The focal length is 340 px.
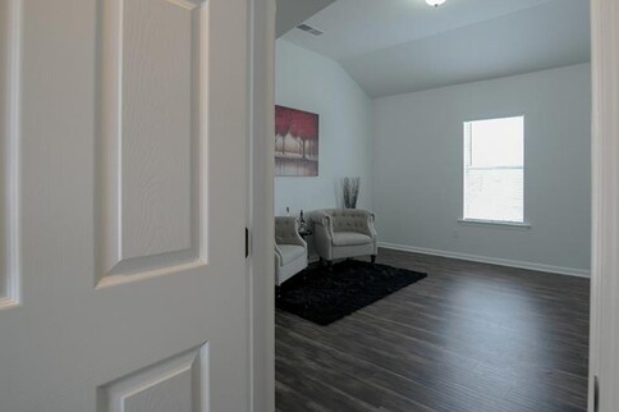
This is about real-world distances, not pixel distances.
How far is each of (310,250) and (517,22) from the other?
156 inches

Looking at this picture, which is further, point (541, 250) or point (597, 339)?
point (541, 250)

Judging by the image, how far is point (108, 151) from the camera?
0.71 m

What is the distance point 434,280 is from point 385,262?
3.22 ft

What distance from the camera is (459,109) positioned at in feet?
16.6

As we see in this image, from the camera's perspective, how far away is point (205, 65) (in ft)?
2.76

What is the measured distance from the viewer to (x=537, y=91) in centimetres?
431

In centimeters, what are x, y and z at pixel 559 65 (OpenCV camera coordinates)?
(334, -187, 406)

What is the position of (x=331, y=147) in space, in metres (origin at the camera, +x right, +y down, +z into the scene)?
(0.39, -0.96, 5.41)

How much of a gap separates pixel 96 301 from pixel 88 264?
73 mm

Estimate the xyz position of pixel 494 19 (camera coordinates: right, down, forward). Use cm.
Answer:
(218, -219, 362)

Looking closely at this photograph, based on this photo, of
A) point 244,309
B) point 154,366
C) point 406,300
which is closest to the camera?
point 154,366

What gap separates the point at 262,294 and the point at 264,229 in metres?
0.20

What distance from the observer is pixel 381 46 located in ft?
15.4

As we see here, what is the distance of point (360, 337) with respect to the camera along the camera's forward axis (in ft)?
9.24

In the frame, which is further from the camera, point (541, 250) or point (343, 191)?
point (343, 191)

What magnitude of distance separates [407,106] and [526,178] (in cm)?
224

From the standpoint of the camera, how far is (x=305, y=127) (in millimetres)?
4914

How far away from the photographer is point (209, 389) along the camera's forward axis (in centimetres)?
92

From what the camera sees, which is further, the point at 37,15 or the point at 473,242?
the point at 473,242

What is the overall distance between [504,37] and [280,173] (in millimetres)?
3320

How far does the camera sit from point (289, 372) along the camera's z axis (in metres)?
2.35

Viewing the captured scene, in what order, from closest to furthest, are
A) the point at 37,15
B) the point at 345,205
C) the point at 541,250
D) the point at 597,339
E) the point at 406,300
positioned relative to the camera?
the point at 597,339 < the point at 37,15 < the point at 406,300 < the point at 541,250 < the point at 345,205
